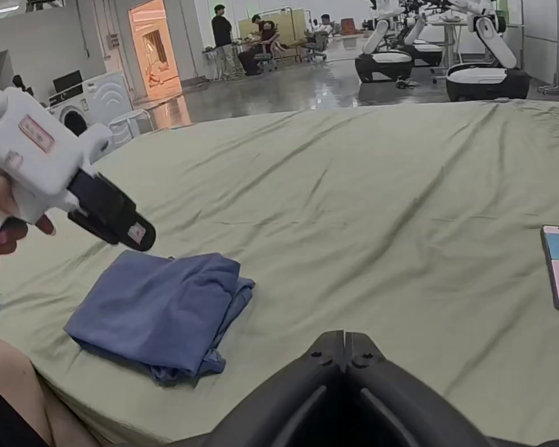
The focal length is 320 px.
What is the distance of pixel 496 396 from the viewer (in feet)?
0.745

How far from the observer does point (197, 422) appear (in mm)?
287

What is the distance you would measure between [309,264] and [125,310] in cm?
26.4

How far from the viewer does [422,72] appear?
13.085 feet

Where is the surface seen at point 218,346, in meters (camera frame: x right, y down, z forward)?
(-0.075, 0.144, 0.364)

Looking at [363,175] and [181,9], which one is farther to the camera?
[181,9]

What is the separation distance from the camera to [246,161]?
0.844 metres

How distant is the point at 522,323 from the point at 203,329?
364 mm

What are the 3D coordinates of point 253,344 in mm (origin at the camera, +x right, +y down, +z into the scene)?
(-34, 138, 357)

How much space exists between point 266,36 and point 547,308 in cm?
782.8

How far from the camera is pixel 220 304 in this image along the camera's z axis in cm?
39.2

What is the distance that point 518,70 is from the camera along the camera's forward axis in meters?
1.950

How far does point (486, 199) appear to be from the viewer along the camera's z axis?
478 mm

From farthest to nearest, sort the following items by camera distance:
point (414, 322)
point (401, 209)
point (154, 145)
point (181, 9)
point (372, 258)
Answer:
point (181, 9) > point (154, 145) > point (401, 209) > point (372, 258) > point (414, 322)

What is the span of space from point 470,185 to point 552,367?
1.270 ft

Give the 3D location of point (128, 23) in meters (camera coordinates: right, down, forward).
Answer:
(-4.086, -4.892, 6.718)

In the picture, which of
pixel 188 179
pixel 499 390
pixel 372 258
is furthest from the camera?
pixel 188 179

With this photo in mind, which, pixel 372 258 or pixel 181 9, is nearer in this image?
pixel 372 258

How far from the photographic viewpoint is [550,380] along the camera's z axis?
0.213 m

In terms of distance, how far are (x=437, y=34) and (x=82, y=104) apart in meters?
5.286

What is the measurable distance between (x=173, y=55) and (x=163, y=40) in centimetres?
56.4

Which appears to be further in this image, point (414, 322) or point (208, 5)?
point (208, 5)

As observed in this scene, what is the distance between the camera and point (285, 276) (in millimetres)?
441
